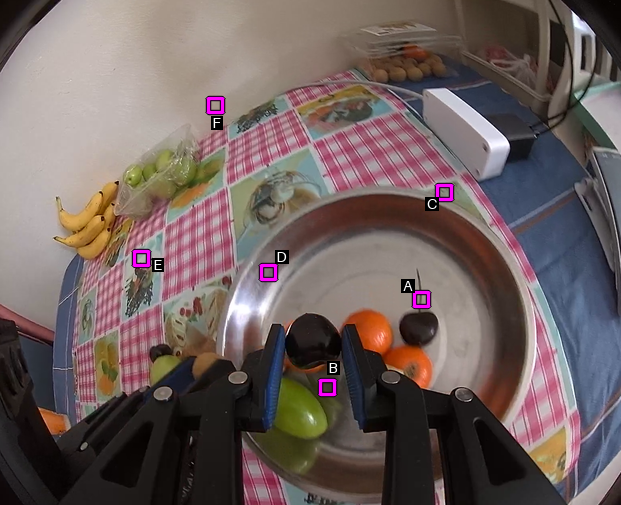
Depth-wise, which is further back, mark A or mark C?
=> mark C
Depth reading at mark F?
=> 382 mm
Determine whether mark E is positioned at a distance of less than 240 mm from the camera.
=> no
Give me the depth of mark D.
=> 210 mm
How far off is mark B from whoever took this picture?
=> 168 mm
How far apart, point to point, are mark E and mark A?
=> 390 mm
